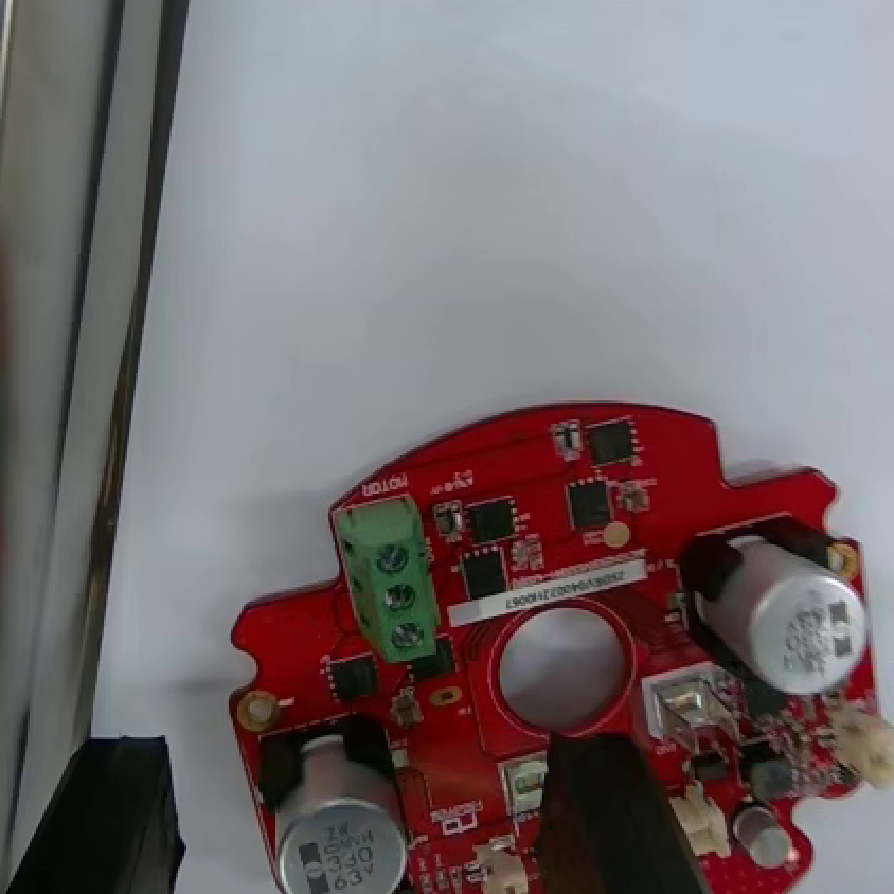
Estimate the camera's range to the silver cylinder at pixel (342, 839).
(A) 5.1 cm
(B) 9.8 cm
B

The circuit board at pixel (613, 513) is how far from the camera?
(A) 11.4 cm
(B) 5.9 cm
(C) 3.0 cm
A

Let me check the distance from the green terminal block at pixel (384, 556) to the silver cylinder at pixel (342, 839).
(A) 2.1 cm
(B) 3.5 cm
B

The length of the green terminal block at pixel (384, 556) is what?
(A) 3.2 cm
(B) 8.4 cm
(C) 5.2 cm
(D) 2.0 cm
D

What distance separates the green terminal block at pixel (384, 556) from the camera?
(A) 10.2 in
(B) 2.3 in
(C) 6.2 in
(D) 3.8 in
D

